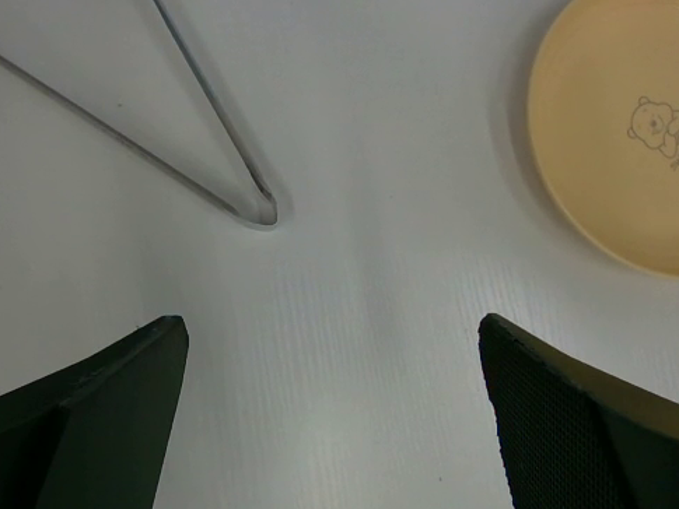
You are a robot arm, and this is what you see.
**Compute the distance along the gripper's forward axis from the finger tips to the plate at [648, 76]. No need to be exact.**
about 24 cm

**How far should the hand move laterally to line up with the plate at [648, 76]? No need to be exact.**
21 cm right

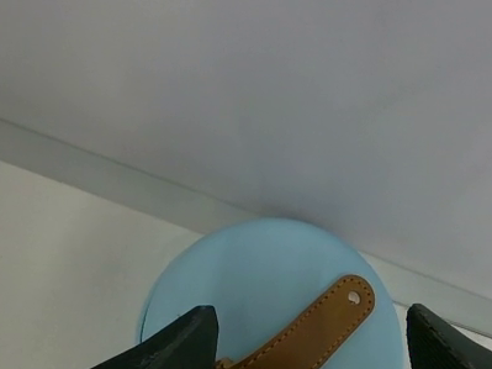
**Compute the distance along the gripper's forward axis from the finger tips to the lid at [262, 269]. No need to be exact.**
about 4 cm

**How far should the hand move laterally to line up with the lid at [262, 269]? No need to be exact.**
2 cm left

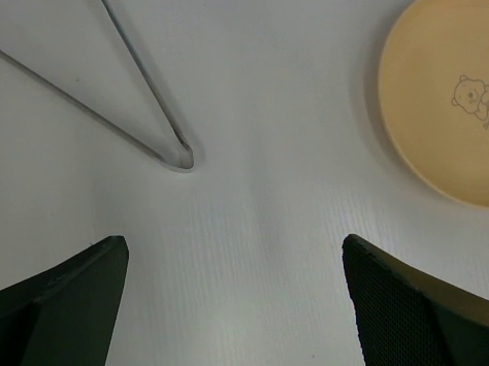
**Compute the distance along the gripper's forward axis from the finger tips to the plate at [465, 84]. No need to be exact.**
about 22 cm

**How far should the hand move laterally to line up with the plate at [465, 84]? No need to be exact.**
21 cm right

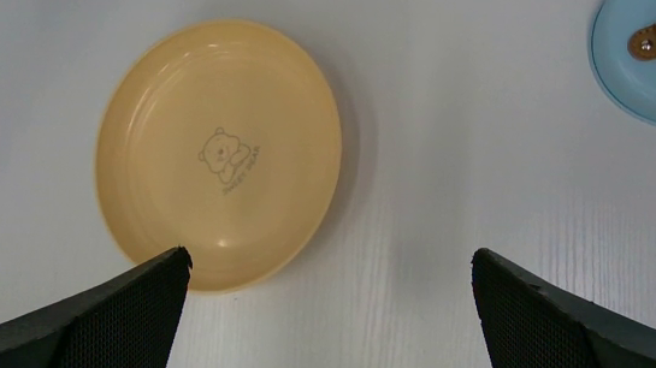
**Compute the distance along the gripper's forward axis from the finger tips to the yellow plate at [219, 161]. No need to be exact.**
about 17 cm

**How far should the hand move laterally to line up with the yellow plate at [219, 161]? No need to be exact.**
9 cm left

